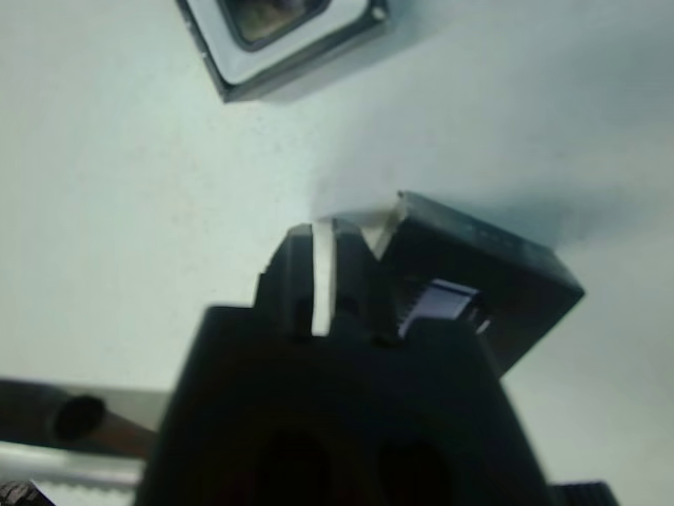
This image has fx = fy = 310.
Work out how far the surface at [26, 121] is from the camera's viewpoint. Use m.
0.139
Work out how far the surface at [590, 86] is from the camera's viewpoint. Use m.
0.083
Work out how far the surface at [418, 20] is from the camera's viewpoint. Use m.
0.087
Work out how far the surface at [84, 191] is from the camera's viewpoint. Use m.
0.149
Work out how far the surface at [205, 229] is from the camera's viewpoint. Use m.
0.140
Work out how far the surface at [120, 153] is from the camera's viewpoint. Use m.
0.133
